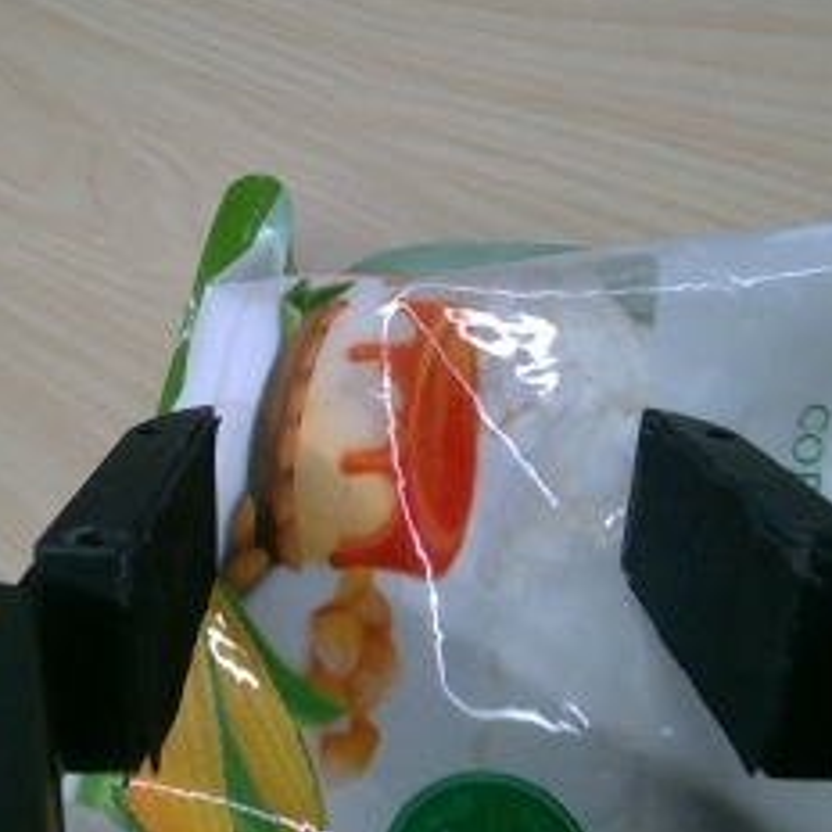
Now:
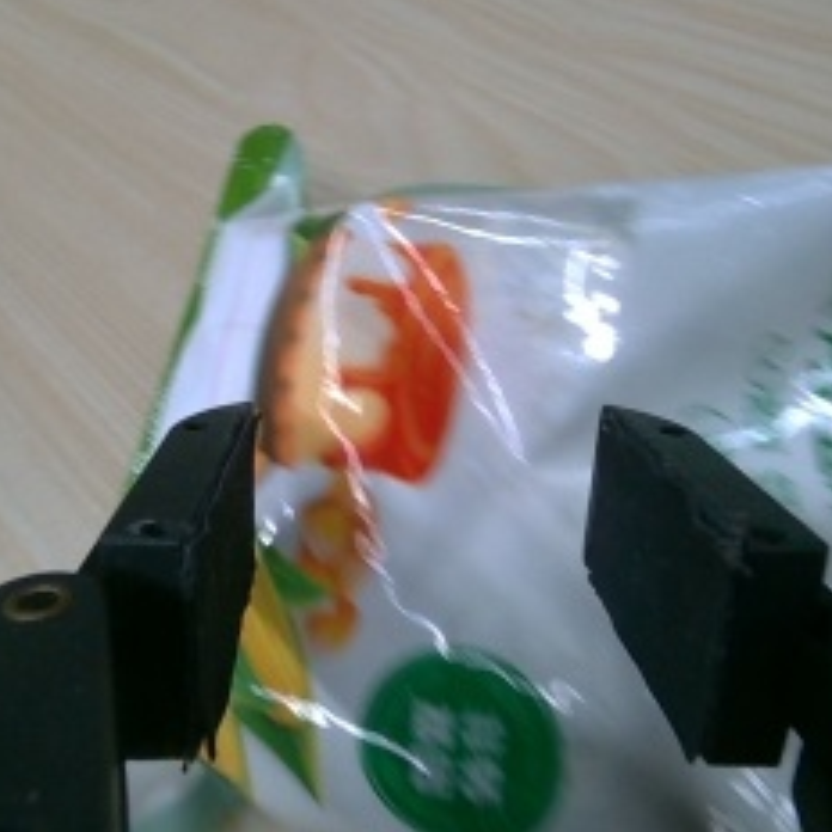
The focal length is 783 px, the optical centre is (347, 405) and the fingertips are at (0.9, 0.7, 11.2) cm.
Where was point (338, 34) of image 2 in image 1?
[125, 129]
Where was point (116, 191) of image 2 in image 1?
out of view
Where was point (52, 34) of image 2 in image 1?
out of view
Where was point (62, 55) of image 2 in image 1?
out of view
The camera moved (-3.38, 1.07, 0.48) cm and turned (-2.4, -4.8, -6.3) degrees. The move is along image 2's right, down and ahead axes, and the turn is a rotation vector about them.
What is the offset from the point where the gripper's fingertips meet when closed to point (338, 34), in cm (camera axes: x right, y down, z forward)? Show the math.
In image 1: (125, 129)
Lens distortion: small
Without the rotation = (125, 129) rotated by (2.4, 4.8, 6.3) degrees = (224, 78)
Disparity in x = 224 − 338 = -114 px
Pixels from centre = 224 − 347 = -123 px
Depth = (focal length × move right − pixels from centre × move ahead) / disparity = (783 × (-3.38) − (-123) × 0.48) / (-114) = (-2646.54 − (-59.04)) / (-114) = -2587.5 / (-114) = 22.7 cm
Right of the camera = (x − centre x) × depth / focal length = (338 − 347) × 22.7 / 783 = -0.3 cm
Down from the camera = (y − centre y) × depth / focal length = (34 − 405) × 22.7 / 783 = -10.8 cm
From the fingertips = (right, down, depth) − fingertips = (-0.3, -10.8, 22.7) − (0.9, 0.7, 11.2) = (-1.2, -11.5, 11.5) cm
Between the fingers? no
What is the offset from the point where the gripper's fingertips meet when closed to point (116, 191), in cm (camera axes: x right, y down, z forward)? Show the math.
In image 1: out of view, so can't triangulate
Depth by eye ≈ 21.8 cm
Right of the camera = (x − centre x) × depth / focal length = (116 − 347) × 21.8 / 783 = -6.4 cm
Down from the camera = (y − centre y) × depth / focal length = (191 − 405) × 21.8 / 783 = -6.0 cm
From the fingertips = (right, down, depth) − fingertips = (-6.4, -6.0, 21.8) − (0.9, 0.7, 11.2) = (-7.3, -6.7, 10.6) cm
Between the fingers? no
